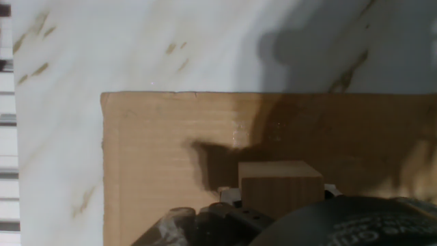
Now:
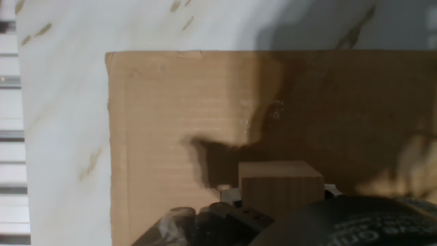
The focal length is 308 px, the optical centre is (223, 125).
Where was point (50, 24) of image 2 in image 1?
[47, 63]
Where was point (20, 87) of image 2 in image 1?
[16, 125]
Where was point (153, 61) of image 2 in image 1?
[148, 101]
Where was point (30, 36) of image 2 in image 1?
[27, 75]
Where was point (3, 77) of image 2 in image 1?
[0, 114]
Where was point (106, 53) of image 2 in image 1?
[102, 93]
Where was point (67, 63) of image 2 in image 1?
[63, 102]
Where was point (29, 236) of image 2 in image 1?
out of view
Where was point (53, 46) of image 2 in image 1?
[50, 85]
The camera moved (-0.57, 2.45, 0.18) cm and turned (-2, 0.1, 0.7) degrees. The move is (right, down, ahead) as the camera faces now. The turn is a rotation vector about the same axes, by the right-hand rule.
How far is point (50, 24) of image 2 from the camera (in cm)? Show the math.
Same point in image 1: (47, 63)
Lens distortion: small
Corrected for the turn = (47, 63) rotated by (2, -0.1, -0.7) degrees = (44, 54)
Parallax in y = 54 − 24 = 30 px
Pixels from centre = 54 − 125 = -71 px
Depth = (focal length × move down − pixels from centre × move ahead) ÷ parallax = (308 × 2.45 − (-71) × 0.18) ÷ 30 = (754.6 − (-12.78)) ÷ 30 = 767.38 ÷ 30 = 25.6 cm
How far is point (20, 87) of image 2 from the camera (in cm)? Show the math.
Same point in image 1: (16, 125)
Lens distortion: small
Corrected for the turn = (16, 125) rotated by (2, -0.1, -0.7) degrees = (15, 117)
Parallax in y = 117 − 87 = 30 px
Pixels from centre = 117 − 125 = -8 px
Depth = (focal length × move down − pixels from centre × move ahead) ÷ parallax = (308 × 2.45 − (-8) × 0.18) ÷ 30 = (754.6 − (-1.44)) ÷ 30 = 756.04 ÷ 30 = 25.2 cm
